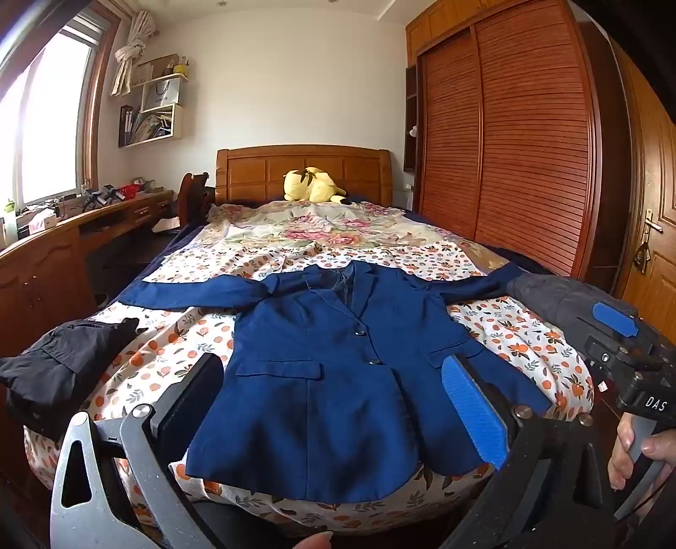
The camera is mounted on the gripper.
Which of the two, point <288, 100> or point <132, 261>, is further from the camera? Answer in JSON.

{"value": "point <288, 100>"}

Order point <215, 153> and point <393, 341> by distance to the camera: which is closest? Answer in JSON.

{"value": "point <393, 341>"}

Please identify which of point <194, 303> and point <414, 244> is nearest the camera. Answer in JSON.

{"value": "point <194, 303>"}

